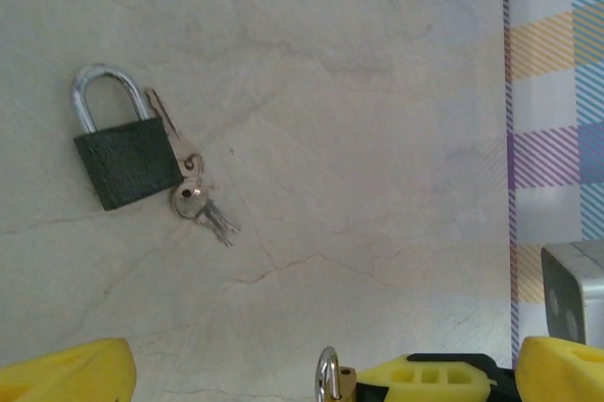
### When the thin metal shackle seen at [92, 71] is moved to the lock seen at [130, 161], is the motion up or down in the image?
Down.

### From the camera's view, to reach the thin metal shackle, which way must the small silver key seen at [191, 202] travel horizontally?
Left.

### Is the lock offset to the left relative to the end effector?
Yes.

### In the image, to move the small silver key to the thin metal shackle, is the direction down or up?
Up.

